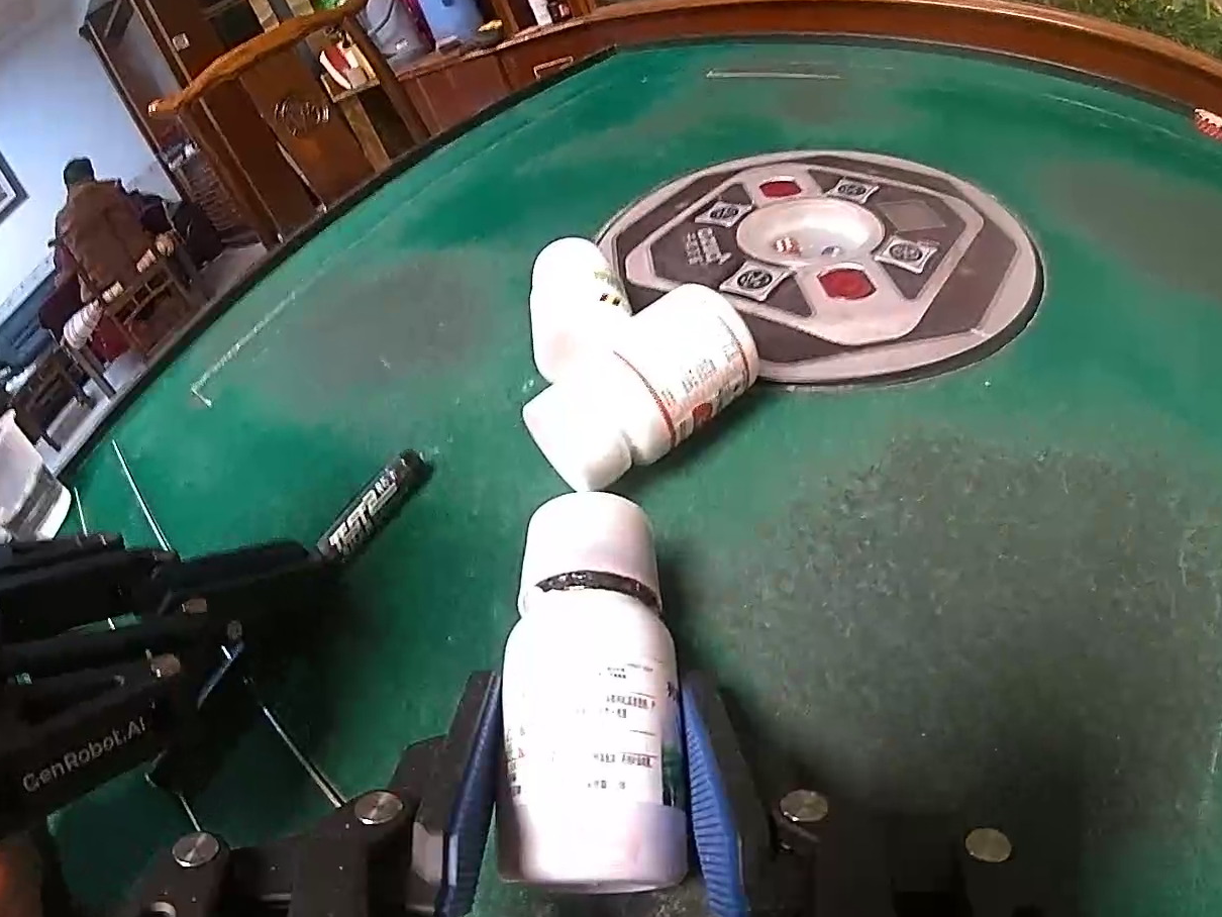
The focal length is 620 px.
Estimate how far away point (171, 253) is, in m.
2.500
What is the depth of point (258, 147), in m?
2.369
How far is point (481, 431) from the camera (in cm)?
20.9
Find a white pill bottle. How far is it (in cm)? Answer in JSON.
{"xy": [591, 799], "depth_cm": 9.1}
